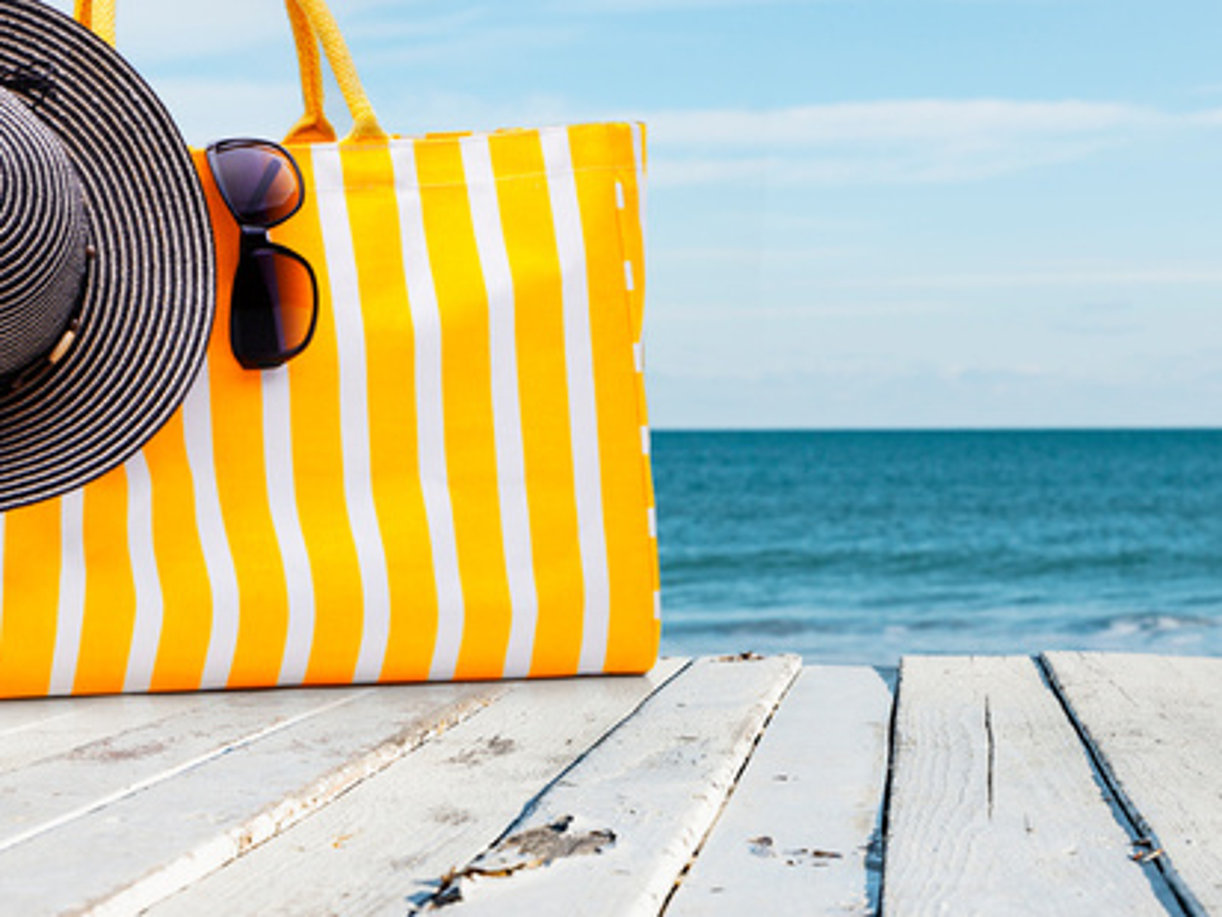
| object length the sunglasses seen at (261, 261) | 0.5 ft. |
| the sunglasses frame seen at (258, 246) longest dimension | 0.5 ft. |
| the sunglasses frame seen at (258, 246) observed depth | 4.7 ft. |
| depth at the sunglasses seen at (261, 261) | 4.7 ft. |
